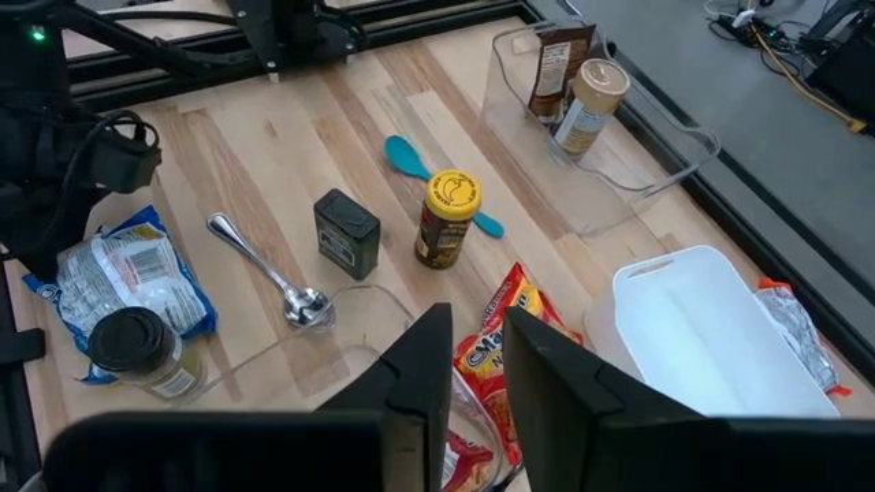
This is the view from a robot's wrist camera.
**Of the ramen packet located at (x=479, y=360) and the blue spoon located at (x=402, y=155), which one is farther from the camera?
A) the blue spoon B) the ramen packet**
A

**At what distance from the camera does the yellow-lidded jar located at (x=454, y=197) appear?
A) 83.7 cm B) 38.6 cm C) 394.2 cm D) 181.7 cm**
B

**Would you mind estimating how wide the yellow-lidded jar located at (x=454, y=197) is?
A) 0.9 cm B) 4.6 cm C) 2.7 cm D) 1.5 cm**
B

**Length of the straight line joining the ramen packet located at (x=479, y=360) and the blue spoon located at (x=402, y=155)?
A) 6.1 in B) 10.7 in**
B

